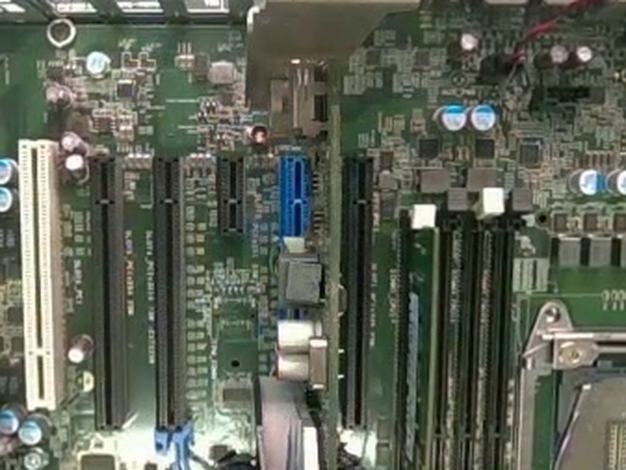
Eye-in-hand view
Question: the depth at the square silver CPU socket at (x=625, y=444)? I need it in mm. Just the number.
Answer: 258

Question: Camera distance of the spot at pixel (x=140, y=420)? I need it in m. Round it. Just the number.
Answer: 0.24

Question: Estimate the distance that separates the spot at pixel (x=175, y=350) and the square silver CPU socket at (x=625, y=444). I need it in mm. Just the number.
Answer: 158

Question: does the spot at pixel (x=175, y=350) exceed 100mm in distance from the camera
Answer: Yes.

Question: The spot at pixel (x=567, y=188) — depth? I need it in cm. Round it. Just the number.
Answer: 25

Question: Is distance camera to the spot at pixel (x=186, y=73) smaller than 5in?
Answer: No.

